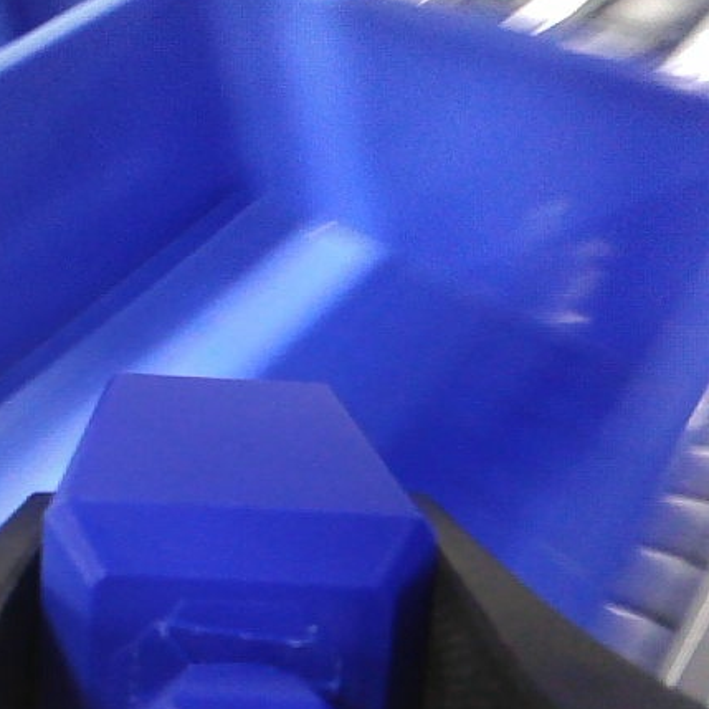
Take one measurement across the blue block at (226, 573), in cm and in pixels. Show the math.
Physical size: about 4.4 cm
Edges: (42, 573), (432, 573)
Size in the image = 432 - 42 = 390 px
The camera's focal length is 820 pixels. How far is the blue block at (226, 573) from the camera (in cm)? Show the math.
Distance = focal length * physical size / size in the image = 820 * 4.4 / 390 = 9.3 cm
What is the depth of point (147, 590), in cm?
8.6
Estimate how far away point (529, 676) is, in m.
0.073
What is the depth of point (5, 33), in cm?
55.5
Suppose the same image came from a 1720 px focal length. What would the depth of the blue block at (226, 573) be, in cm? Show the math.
Distance = focal length * physical size / size in the image = 1720 * 4.4 / 390 = 19.4 cm
